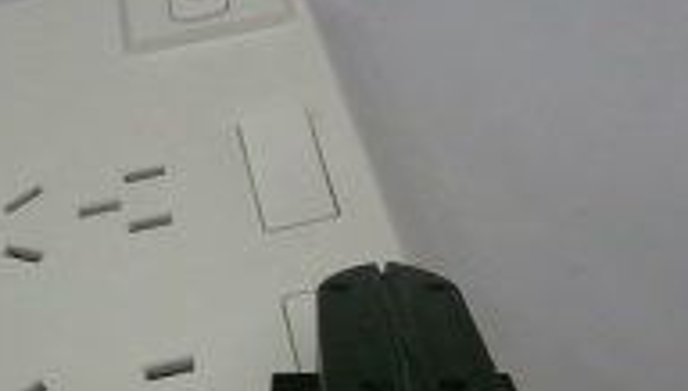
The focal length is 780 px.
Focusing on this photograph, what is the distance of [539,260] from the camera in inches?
6.23

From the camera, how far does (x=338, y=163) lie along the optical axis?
0.477ft

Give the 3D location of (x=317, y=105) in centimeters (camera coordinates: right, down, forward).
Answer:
(-0.5, -1.7, 15.6)

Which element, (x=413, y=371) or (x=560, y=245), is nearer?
(x=413, y=371)

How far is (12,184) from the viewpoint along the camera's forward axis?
0.147 meters

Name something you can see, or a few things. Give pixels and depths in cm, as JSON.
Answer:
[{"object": "power strip", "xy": [77, 317], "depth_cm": 12.5}, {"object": "switch", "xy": [188, 1], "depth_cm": 17.9}]

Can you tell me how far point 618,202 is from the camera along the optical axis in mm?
168

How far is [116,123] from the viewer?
15.6cm

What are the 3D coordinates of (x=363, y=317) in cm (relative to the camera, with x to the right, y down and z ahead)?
(0.2, 1.4, 8.8)

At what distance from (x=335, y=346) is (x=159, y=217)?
6.5 cm

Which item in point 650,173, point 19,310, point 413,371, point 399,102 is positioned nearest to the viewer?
point 413,371

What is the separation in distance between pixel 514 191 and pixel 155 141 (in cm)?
7.6

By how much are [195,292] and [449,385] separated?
0.211ft

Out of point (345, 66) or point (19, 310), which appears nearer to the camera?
point (19, 310)

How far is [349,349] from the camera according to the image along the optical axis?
0.082 m

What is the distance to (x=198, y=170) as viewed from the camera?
146 mm

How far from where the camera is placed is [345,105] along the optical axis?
0.512ft

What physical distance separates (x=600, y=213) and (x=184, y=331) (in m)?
0.092
